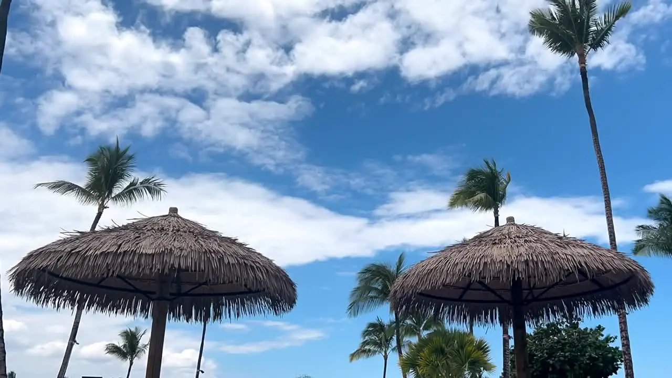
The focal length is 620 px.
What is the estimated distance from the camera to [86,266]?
8.33m

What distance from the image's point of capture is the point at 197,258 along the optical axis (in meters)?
8.35

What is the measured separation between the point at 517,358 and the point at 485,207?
511 inches

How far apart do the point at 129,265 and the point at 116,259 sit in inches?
7.7

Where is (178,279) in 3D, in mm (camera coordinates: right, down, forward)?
(-2563, 1476, 10156)

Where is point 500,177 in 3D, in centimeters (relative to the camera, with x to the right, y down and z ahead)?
(584, -42, 2219)

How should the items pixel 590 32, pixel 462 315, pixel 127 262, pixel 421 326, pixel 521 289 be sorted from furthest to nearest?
1. pixel 421 326
2. pixel 590 32
3. pixel 462 315
4. pixel 521 289
5. pixel 127 262

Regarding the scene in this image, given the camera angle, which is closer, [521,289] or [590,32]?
[521,289]

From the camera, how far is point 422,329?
27625mm

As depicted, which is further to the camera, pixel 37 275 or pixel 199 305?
pixel 199 305

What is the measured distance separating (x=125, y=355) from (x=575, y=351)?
107 feet

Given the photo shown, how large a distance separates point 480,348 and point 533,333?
3734mm

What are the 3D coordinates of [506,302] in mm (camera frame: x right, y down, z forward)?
(2958, 1974, 10820)

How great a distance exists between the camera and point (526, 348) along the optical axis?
9.60 metres

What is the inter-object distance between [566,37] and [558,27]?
1.26 ft

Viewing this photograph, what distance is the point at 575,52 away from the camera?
1827 cm

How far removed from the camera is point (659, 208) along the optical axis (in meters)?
23.8

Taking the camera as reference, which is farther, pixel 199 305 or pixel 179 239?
pixel 199 305

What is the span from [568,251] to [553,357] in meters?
6.35

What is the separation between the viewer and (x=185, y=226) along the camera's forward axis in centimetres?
921

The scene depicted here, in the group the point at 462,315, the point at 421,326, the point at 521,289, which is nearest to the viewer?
the point at 521,289

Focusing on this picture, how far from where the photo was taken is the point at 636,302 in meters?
10.3

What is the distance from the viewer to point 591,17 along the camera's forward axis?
709 inches
